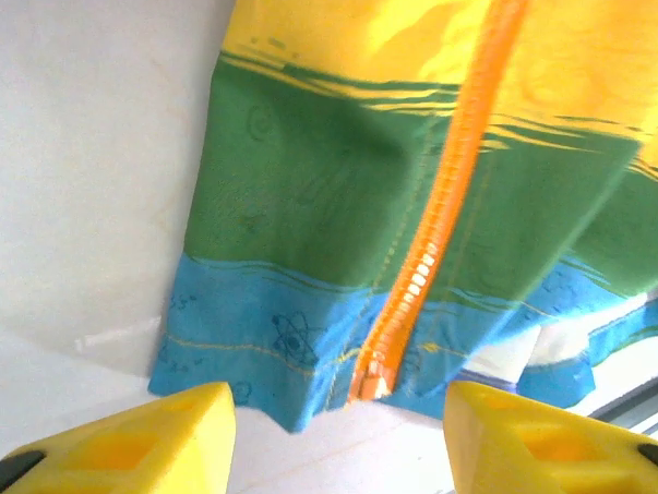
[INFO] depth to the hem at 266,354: 5 inches
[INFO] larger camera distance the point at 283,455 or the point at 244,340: The point at 283,455
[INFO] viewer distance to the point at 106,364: 5 inches
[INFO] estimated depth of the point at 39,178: 4 inches
